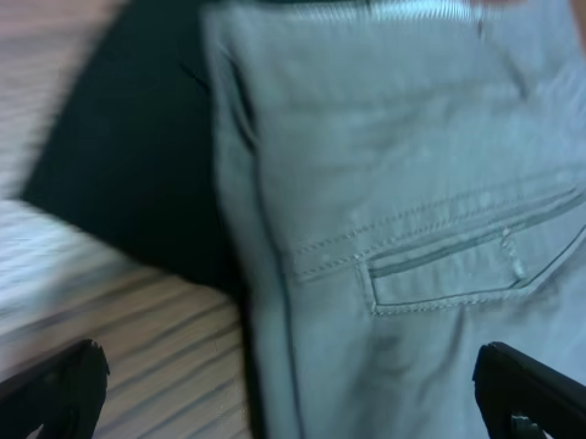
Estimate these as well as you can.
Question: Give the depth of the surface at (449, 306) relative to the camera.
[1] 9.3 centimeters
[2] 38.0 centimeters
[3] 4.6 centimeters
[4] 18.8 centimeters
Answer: [4]

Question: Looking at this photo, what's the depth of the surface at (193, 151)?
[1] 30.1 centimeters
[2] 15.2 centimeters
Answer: [2]

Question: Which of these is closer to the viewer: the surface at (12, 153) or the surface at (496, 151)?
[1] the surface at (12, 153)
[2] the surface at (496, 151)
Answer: [1]

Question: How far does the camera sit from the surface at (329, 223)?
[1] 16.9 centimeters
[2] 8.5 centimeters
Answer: [1]

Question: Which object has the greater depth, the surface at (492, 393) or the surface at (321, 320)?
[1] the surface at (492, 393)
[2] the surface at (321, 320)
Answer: [2]

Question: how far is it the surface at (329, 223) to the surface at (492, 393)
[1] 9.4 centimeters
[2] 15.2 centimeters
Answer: [1]

